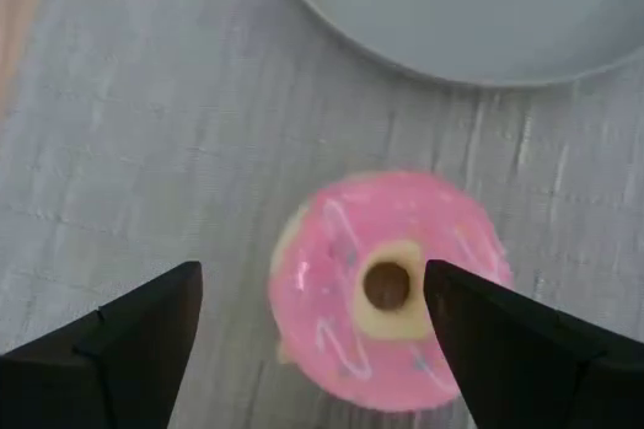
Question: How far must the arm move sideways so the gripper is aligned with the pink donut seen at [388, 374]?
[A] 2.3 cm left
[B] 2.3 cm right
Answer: [B]

